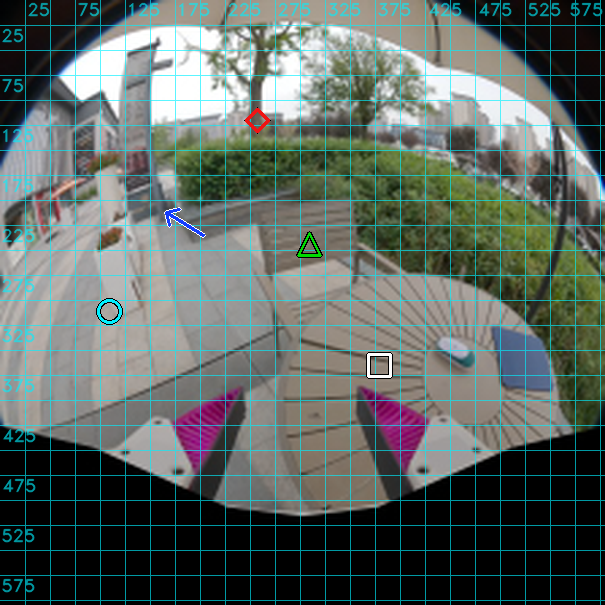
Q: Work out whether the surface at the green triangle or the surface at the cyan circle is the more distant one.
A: The surface at the cyan circle
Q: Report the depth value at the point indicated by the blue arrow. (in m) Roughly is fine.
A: 3.8 m
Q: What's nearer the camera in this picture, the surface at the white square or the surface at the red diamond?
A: The surface at the white square
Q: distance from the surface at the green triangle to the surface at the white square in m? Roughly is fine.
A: 0.7 m
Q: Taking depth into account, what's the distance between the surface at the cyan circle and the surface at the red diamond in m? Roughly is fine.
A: 4.0 m
